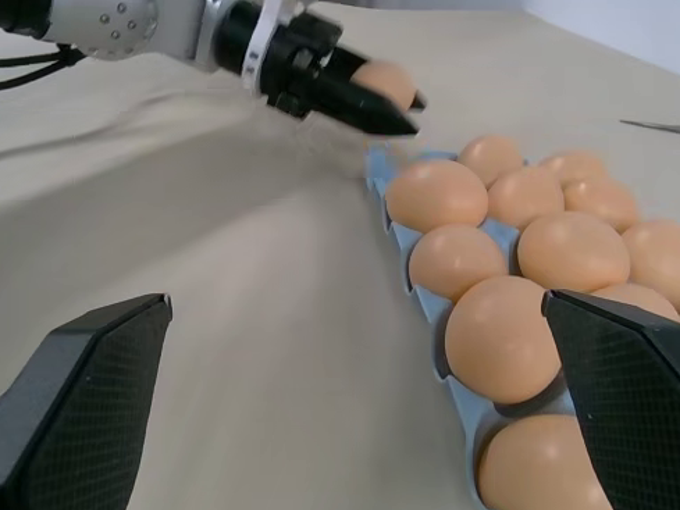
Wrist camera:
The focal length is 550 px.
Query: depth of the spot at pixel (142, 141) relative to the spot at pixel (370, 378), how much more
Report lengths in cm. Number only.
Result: 15.0
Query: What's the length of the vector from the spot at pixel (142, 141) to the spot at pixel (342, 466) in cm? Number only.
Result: 27.5
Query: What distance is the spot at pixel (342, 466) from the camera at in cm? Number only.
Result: 19.1
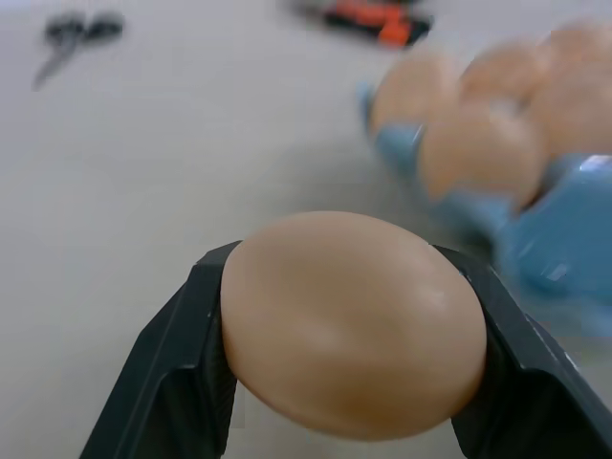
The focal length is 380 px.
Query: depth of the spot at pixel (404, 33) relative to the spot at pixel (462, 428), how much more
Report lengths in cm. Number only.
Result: 24.4
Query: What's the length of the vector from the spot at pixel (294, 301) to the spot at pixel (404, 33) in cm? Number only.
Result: 31.7
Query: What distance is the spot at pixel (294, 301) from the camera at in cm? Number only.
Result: 6.1
